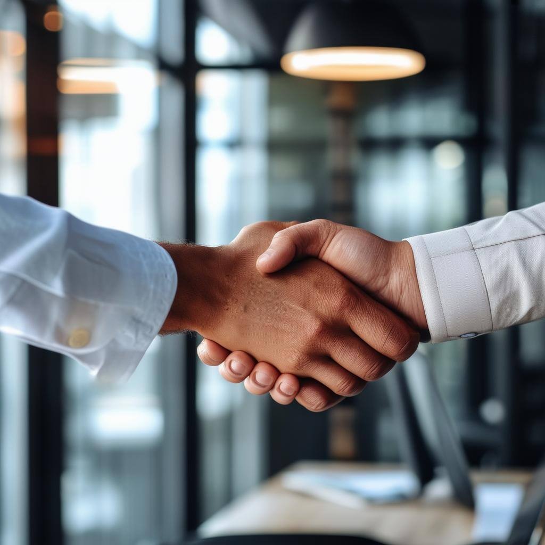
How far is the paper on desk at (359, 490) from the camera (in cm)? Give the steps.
Edges: (283, 486), (420, 487)
True size ≈ 11.6 cm
Size in pixels = sqrt((420 - 283)^2 + (487 - 486)^2) = 137 px
Focal length ≈ 1430 px
Depth = focal length * true size / size in pixels = 1430 * 11.6 / 137 = 121.1 cm
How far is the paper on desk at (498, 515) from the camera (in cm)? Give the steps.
Edges: (498, 483), (498, 541)
True size ≈ 4.7 cm
Size in pixels = 541 - 483 = 58 px
Depth = focal length * true size / size in pixels = 1430 * 4.7 / 58 = 115.9 cm
